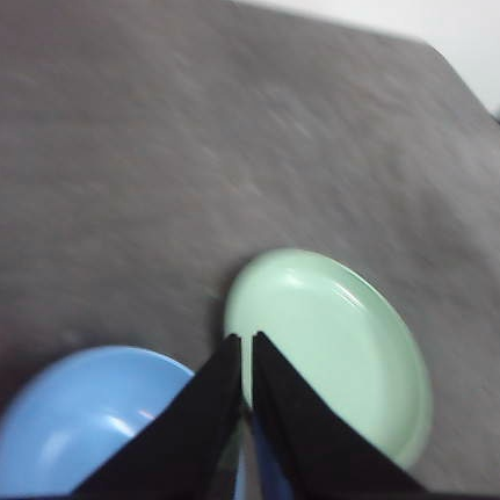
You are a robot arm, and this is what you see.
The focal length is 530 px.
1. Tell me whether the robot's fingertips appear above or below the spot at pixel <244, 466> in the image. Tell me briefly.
The robot's fingertips appear above the spot at pixel <244, 466> in the image.
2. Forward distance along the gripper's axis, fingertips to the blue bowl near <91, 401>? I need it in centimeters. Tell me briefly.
16.5 centimeters forward.
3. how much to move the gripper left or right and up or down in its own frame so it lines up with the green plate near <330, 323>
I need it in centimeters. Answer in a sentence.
Go 7.5 centimeters right and 18.6 centimeters down.
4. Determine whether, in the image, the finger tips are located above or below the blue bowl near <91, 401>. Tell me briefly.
In the image, the finger tips are above the blue bowl near <91, 401>.
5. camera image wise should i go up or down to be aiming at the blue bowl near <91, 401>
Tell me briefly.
Down, in the image.
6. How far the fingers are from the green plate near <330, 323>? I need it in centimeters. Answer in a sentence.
It measures 37.5 centimeters.
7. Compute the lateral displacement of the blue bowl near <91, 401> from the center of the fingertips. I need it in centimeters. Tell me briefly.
Best guess: 9.9 centimeters left.
